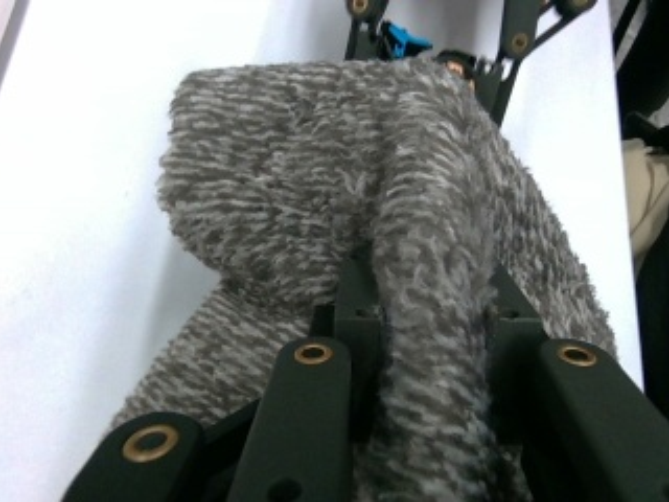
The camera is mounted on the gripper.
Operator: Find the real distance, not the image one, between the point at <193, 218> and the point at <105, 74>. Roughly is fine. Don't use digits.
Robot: Fourteen centimetres.
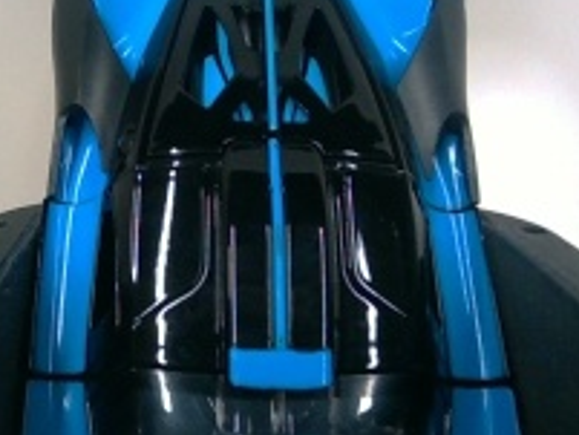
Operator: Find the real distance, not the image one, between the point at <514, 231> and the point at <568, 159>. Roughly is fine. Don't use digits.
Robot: Fourteen centimetres.
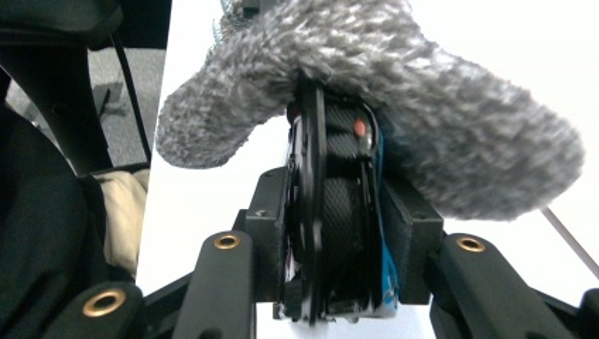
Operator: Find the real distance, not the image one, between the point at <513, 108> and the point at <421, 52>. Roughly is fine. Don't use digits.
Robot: Three centimetres.
